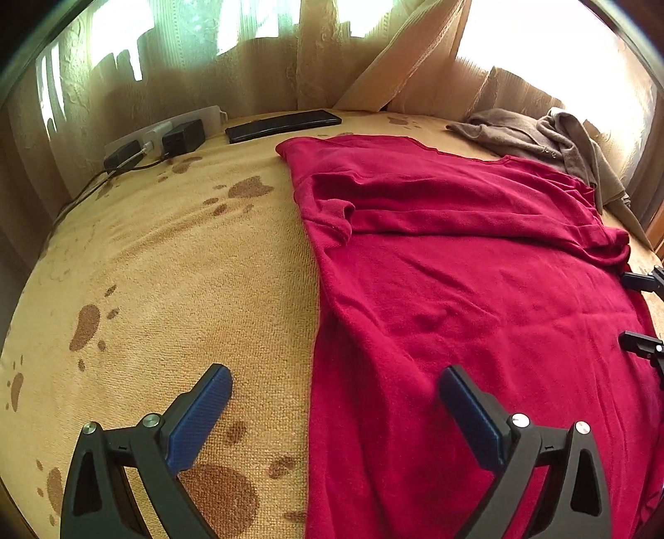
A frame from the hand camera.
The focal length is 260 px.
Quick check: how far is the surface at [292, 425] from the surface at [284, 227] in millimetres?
They're about 129 mm apart.
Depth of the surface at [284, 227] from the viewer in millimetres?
It's 174 mm away.
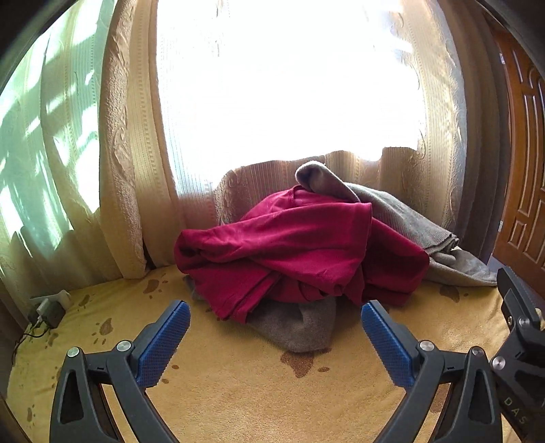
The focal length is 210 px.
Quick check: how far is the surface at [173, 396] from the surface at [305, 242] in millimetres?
They're about 261 mm apart.
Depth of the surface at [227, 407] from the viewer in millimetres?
It's 172 mm away.
